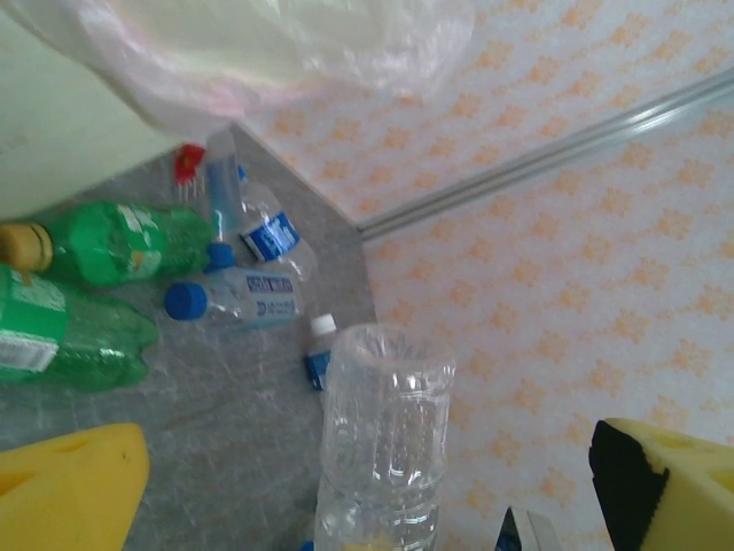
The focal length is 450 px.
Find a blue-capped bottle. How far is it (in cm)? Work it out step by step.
Pixel: (268, 234)
Edge pixels: (246, 242), (285, 214)
Apparent span = sqrt((285 - 246)**2 + (242 - 214)**2) = 48 px
True span ~ 5.6 cm
Distance from the camera = focal length * true span / apparent span = 450 * 5.6 / 48 = 52.5 cm
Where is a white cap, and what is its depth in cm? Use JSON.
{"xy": [322, 326], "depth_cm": 57.0}
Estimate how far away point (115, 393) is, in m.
0.327
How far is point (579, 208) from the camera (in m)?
0.815
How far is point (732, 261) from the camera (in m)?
0.688
